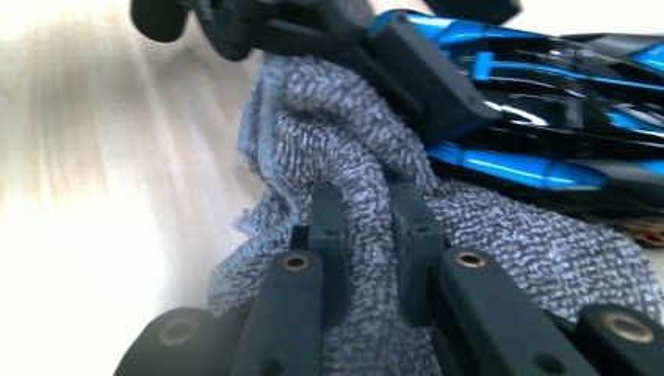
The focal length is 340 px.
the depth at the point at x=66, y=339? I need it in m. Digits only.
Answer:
0.115
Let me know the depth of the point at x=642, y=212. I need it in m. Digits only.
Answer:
0.093
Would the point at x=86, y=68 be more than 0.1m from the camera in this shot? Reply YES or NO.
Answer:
YES.
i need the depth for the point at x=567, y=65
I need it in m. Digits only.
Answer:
0.103
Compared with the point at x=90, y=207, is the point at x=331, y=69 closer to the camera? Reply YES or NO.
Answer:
YES.
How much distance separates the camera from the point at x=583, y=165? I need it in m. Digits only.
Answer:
0.093
